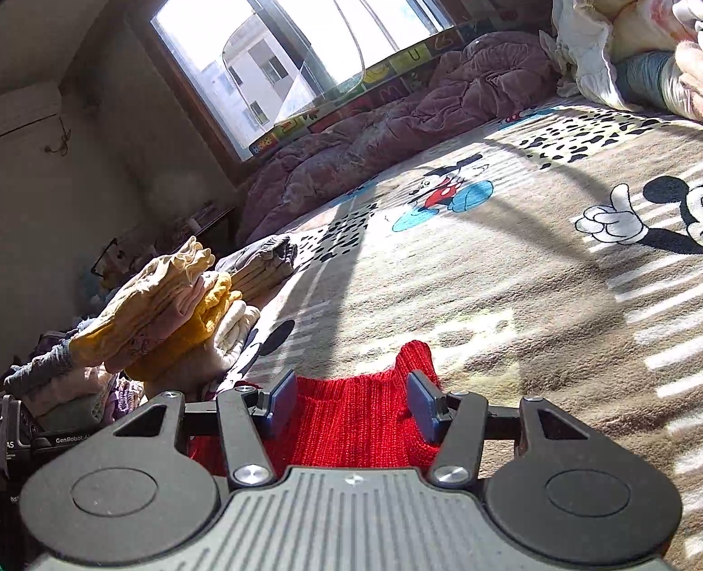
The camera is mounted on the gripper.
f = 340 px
Depth to the point at (81, 194), please. (in meters)
1.601 m
Seen from the camera, which is farther off, the point at (598, 136) or the purple quilt near (402, 139)?
the purple quilt near (402, 139)
Compute the depth of the point at (314, 113) in camera coordinates. (in meters)
1.507 m
Would you say the point at (252, 247) is behind the point at (494, 280), depth-wise, from the camera's view?
yes
I need the actual distance from the point at (81, 194) to the purple quilt near (402, 139), not the on-screen one. (in meters)
1.958 m
what depth is the point at (63, 304) at
(in meters)
1.327 m
Quick one: depth of the point at (528, 358)? (in meters)
0.200 m
